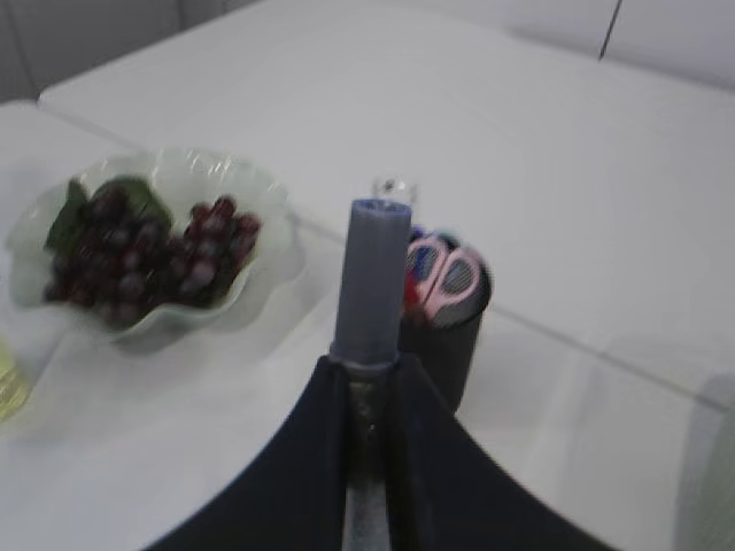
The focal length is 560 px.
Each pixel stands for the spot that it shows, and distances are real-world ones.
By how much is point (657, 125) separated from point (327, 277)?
0.50 meters

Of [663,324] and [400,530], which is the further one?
[663,324]

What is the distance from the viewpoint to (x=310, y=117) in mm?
716

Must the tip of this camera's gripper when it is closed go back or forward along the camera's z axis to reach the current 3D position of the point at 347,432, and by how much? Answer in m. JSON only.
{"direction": "back", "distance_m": 0.021}

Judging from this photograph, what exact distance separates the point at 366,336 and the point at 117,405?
0.35 m

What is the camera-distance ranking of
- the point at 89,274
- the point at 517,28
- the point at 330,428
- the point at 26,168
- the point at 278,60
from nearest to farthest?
the point at 330,428 → the point at 89,274 → the point at 26,168 → the point at 278,60 → the point at 517,28

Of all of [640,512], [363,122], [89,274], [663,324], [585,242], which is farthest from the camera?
[363,122]

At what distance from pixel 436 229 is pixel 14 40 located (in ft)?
3.04

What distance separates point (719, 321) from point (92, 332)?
0.48 meters

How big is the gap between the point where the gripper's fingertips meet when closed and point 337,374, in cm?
1.6

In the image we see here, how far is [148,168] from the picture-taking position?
537 mm

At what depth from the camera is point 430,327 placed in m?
0.32

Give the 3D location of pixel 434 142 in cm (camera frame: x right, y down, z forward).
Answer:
(7.8, -13.4, 67.8)

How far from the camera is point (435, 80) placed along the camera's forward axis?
2.634 feet

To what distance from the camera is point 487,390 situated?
0.41 meters

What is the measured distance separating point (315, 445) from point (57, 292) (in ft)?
1.31

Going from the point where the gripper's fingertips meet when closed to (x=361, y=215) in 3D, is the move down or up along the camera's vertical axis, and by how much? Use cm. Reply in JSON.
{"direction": "up", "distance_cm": 3.3}

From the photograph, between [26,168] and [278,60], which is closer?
[26,168]

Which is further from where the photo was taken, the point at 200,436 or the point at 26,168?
the point at 26,168

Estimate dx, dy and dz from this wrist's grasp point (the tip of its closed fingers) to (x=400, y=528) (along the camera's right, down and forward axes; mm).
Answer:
(6, 18, -31)

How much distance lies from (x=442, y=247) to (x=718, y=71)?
69.5 centimetres

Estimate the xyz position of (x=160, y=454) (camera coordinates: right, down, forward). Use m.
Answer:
(-0.137, 0.131, 0.371)

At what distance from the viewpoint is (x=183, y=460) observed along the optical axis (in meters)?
0.37

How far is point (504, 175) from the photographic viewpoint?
63.1 cm

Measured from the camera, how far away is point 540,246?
539mm

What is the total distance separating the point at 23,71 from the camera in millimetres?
1058

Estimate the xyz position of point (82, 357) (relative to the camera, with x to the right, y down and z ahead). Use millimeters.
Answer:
(-217, 78, 427)
